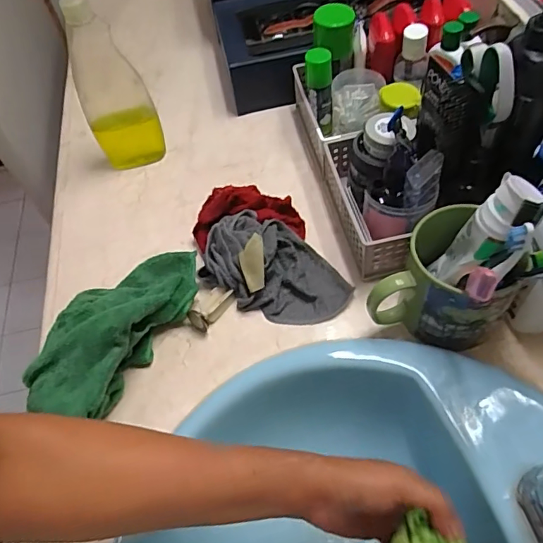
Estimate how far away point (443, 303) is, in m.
0.412
